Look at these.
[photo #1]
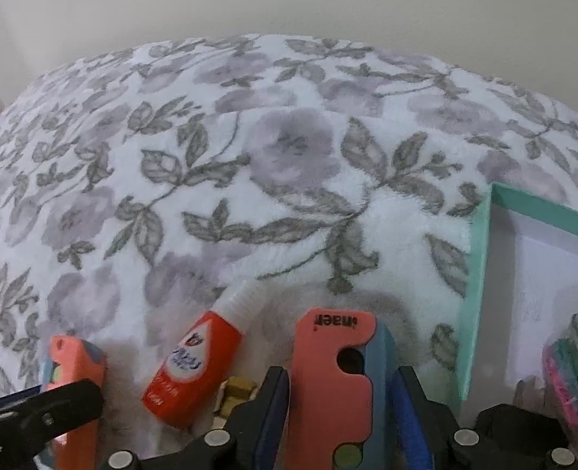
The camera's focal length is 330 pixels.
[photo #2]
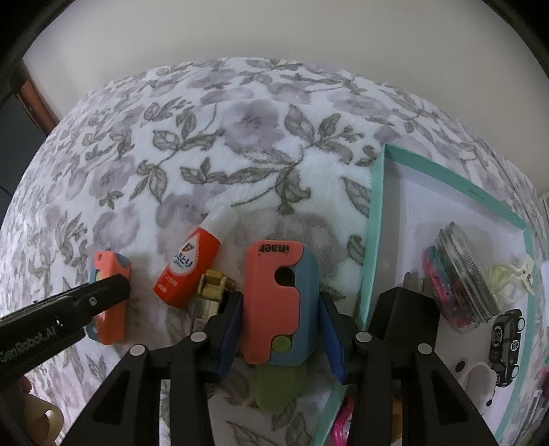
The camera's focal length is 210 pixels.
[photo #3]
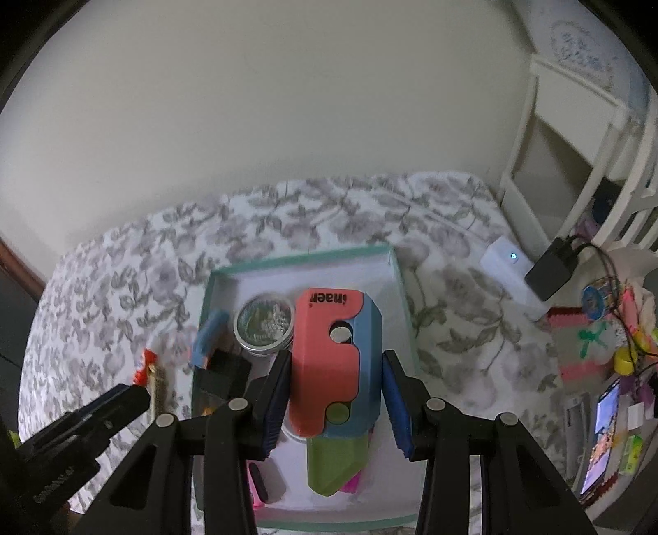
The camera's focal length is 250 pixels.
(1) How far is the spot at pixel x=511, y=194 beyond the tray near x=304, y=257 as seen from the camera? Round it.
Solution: 0.09 m
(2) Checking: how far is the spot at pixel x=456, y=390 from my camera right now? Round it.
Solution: 0.23 m
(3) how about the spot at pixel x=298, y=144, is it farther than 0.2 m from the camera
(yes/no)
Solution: Yes
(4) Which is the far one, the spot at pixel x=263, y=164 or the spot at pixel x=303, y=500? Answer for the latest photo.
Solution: The spot at pixel x=263, y=164
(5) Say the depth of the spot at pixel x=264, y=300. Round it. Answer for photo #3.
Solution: 0.27 m
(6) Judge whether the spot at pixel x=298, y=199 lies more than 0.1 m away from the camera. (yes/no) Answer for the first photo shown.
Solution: Yes
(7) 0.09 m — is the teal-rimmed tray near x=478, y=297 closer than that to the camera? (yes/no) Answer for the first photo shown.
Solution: No
